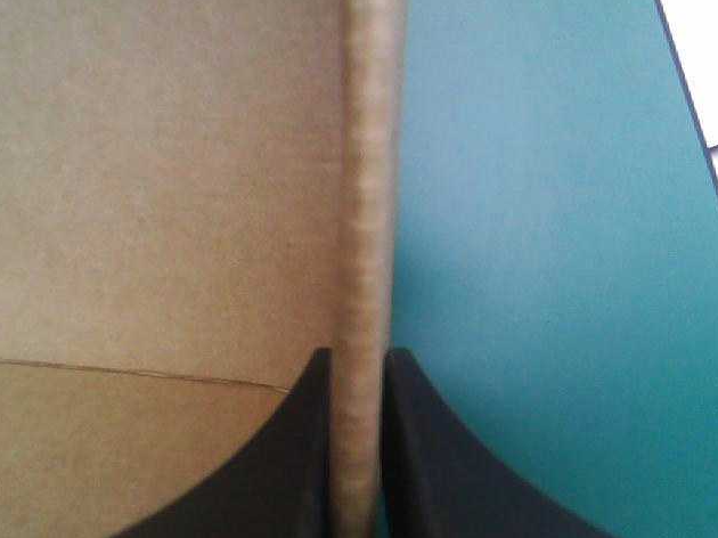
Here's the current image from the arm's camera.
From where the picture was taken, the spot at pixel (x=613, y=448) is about 8.9 in away.
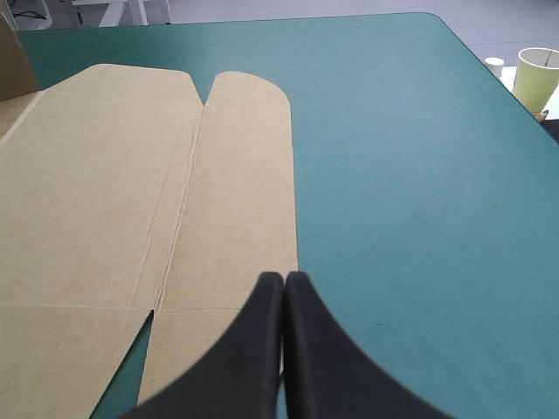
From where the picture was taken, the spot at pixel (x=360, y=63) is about 23.2 in away.
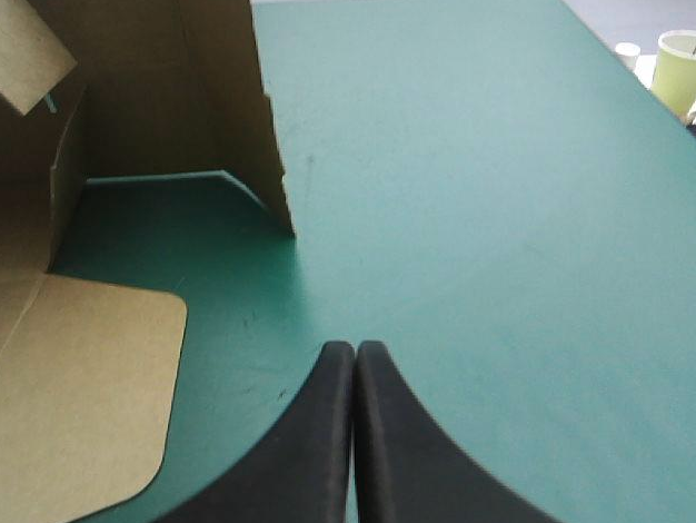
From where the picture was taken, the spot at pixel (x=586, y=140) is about 17.7 in away.
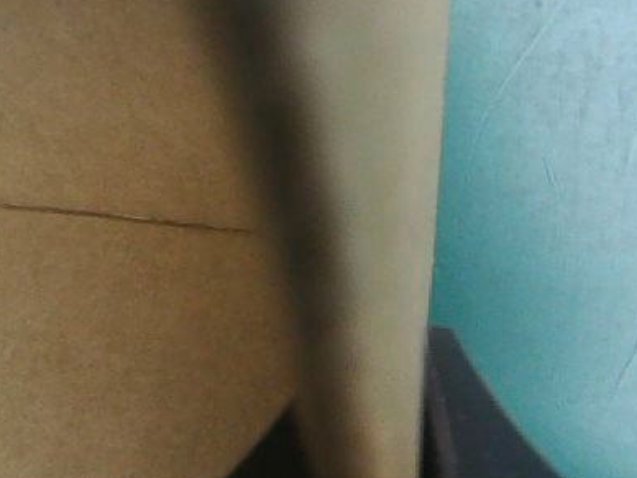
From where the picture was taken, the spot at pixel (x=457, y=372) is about 4.1 in away.
